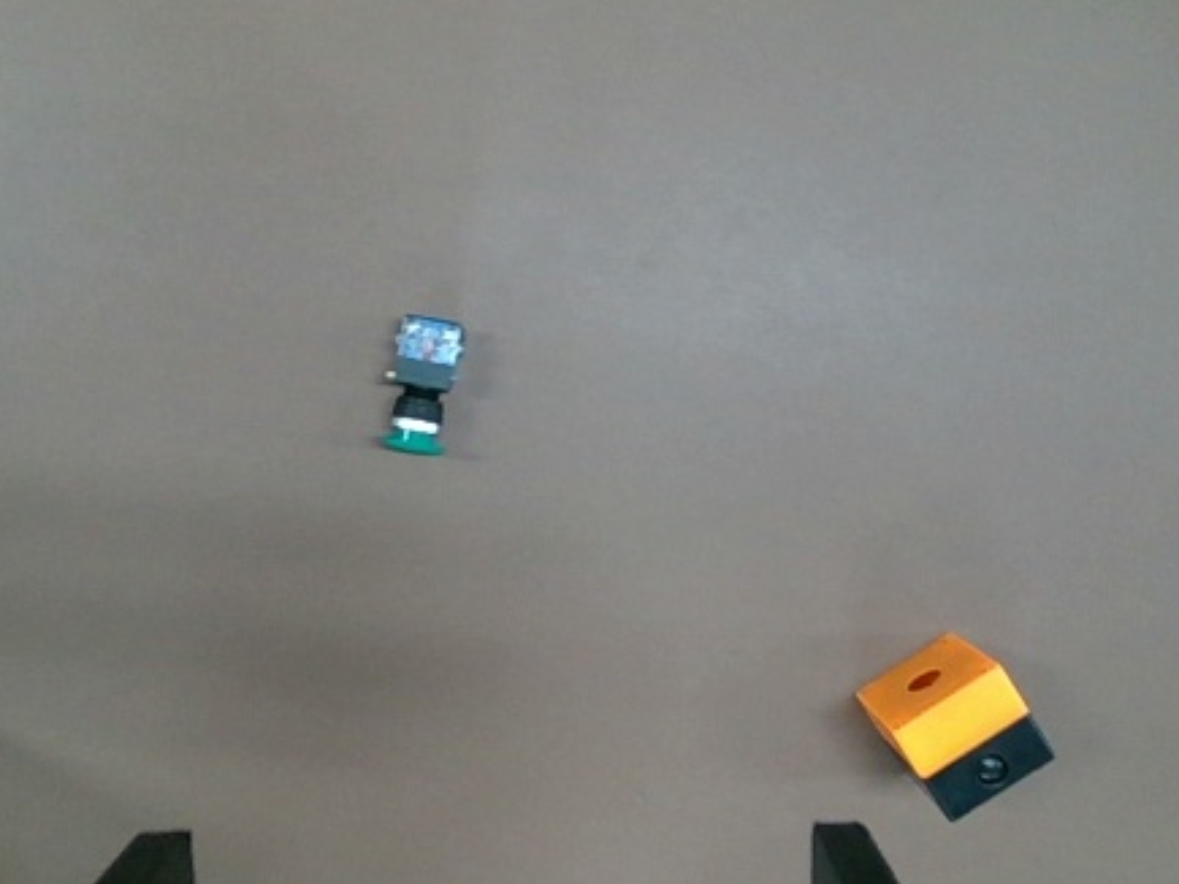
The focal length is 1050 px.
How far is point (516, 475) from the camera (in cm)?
63.8
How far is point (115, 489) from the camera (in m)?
0.632
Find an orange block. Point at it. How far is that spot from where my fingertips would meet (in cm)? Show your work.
Where the fingertips would meet: pixel (504, 844), depth ≈ 16.4 cm
Orange block: pixel (941, 700), depth ≈ 58.8 cm
Forward = object depth - fingertip depth = 58.8 - 16.4 = 42.4 cm
Right of the fingertips ≈ 21.8 cm
Down from the fingertips ≈ 7.4 cm
Total distance = √(forward² + right² + down²) = √(42.4² + 21.8² + 7.4²) = 48.2 cm
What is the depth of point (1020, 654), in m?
0.655
